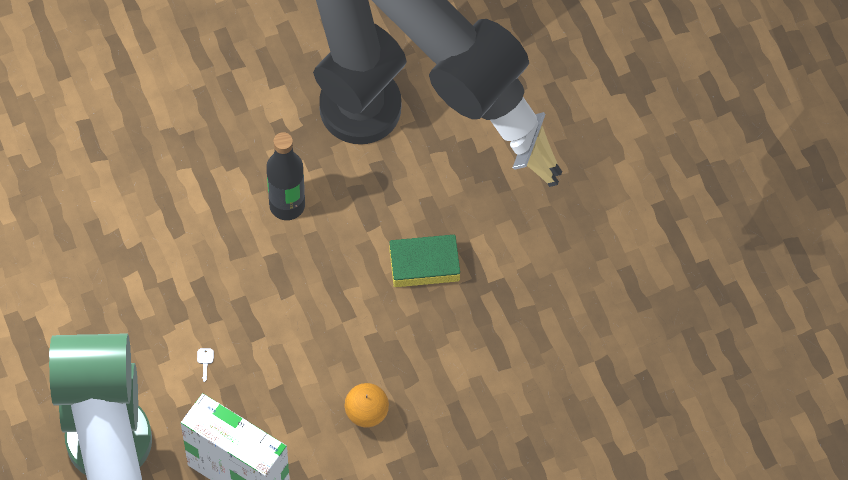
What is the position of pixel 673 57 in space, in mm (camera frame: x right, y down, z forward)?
(428, -313, 4752)

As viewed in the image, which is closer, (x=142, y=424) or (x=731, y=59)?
(x=142, y=424)

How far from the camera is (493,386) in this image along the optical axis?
4.487 m

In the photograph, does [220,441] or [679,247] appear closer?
[220,441]

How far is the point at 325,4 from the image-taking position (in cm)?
436.5

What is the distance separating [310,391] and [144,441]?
0.282 metres

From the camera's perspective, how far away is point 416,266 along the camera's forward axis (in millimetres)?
4538

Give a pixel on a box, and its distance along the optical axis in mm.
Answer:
(230,445), 4236 mm

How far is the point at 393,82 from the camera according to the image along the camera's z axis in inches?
184.36

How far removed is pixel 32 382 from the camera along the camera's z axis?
4477mm

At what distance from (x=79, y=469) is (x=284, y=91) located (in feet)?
2.483

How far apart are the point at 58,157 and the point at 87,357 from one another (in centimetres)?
64.8

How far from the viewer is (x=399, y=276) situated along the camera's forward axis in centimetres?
453.0

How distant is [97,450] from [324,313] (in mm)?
549

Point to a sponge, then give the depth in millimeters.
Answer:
(424, 260), 4543 millimeters

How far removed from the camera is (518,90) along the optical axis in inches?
167.18

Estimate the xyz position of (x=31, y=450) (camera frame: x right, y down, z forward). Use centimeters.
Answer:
(-62.7, 33.6, 442.7)

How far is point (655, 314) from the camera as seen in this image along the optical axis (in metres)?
4.546
